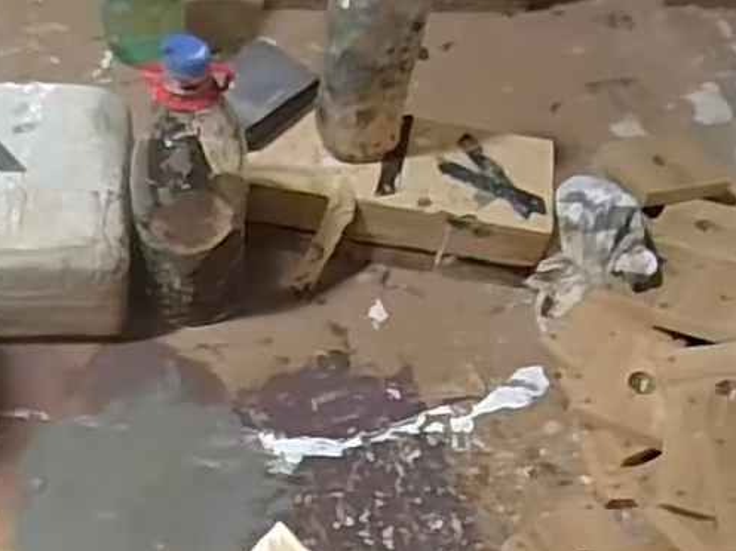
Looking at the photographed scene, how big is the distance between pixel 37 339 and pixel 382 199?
30.2cm

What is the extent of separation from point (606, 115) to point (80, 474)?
0.662 m

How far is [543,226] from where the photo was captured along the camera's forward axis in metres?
0.794

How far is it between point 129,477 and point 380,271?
29.4cm

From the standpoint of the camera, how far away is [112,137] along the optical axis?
29.44 inches

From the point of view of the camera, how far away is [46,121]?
731 mm

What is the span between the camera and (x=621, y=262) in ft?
2.677

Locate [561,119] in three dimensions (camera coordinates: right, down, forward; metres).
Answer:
(0.190, -0.152, 1.009)

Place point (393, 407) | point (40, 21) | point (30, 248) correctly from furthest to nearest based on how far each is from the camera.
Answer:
point (40, 21) → point (393, 407) → point (30, 248)

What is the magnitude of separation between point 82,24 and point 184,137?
43.7cm

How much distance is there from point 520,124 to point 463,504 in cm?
44.5

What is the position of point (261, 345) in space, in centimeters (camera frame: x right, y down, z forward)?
(-8.8, 5.8, 75.4)

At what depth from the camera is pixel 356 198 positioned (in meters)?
0.780

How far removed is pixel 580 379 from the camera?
0.735 m

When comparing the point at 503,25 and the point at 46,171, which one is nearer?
the point at 46,171

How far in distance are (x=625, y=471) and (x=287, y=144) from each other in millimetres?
378

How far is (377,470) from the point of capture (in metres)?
0.696

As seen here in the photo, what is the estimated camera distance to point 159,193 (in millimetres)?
645

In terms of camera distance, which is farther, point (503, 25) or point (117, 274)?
point (503, 25)

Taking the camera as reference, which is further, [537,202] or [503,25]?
[503,25]

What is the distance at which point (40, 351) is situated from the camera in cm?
70.8

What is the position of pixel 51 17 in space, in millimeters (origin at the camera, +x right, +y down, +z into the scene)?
(-336, -271, 979)

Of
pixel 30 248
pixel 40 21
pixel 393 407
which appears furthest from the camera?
pixel 40 21
